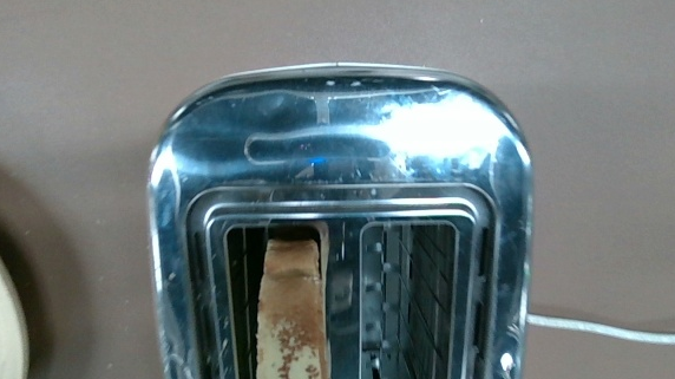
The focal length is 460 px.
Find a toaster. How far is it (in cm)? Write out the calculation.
Pixel: (397, 165)
Edge pixels: (153, 252), (527, 277)
Size in pixels = √((527 − 153)² + (277 − 252)²) = 375 px
Actual size ≈ 14.7 cm
Distance from the camera = focal length × actual size ÷ size in pixels = 460 × 14.7 ÷ 375 = 18.0 cm
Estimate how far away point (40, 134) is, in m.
0.34
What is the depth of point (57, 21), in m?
0.32
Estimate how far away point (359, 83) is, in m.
0.16
